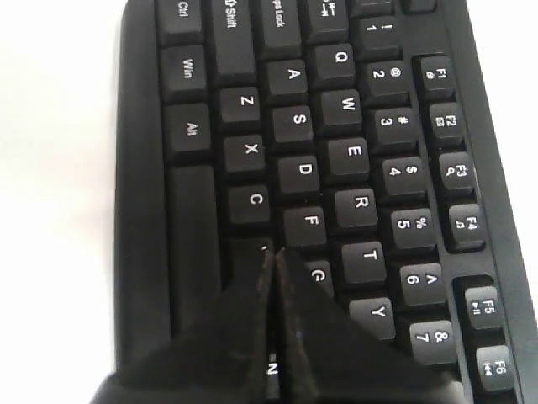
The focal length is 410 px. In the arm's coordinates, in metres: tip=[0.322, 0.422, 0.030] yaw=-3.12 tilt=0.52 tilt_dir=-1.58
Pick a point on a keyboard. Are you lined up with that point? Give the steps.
Keyboard: at (320, 128)
Where the gripper would land: (270, 294)
Offset right in the image: about 0.018 m
Offset up in the image: about 0.060 m
Image right, in the arm's axes = (cos(yaw), sin(yaw)) = (cos(-3.12), sin(-3.12)) = (-1.000, -0.022)
Image up, in the arm's axes = (-sin(yaw), cos(yaw)) = (0.022, -1.000)
Move = offset right * image right + offset up * image up = 0.018 * (-1.000, -0.022) + 0.060 * (0.022, -1.000) = (-0.017, -0.060) m
New position = tip + move = (0.322, 0.422) + (-0.017, -0.060) = (0.305, 0.362) m
Distance to move = sqrt((-0.017)^2 + (-0.060)^2) = 0.062 m
Lined up (within 0.02 m)? 0.062 >= 0.02, so no
